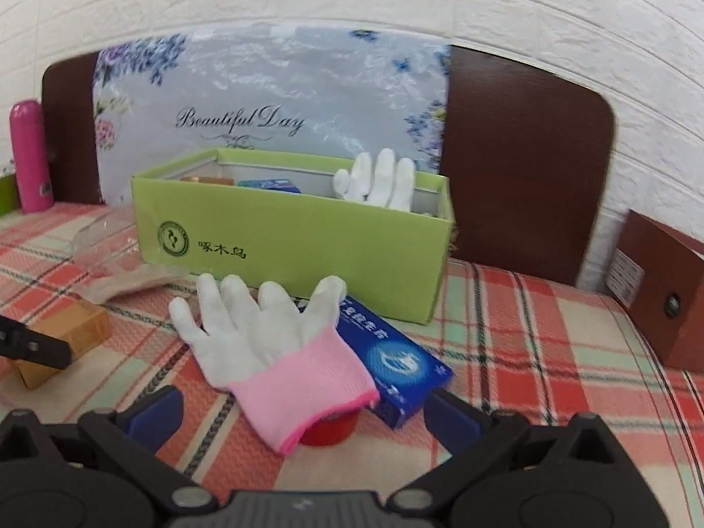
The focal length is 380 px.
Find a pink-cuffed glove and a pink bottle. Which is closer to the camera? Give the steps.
Pink-cuffed glove: at (290, 372), depth ≈ 19.9 cm
Pink bottle: at (26, 118), depth ≈ 43.7 cm
Comparison: 19.9 < 43.7
Closer to the camera: pink-cuffed glove
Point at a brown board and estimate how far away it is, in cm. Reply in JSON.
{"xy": [527, 136], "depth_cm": 33.2}
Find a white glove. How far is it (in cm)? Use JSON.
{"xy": [386, 187], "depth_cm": 36.9}
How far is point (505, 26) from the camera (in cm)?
29.6
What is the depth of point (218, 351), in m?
0.233
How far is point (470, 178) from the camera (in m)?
0.373
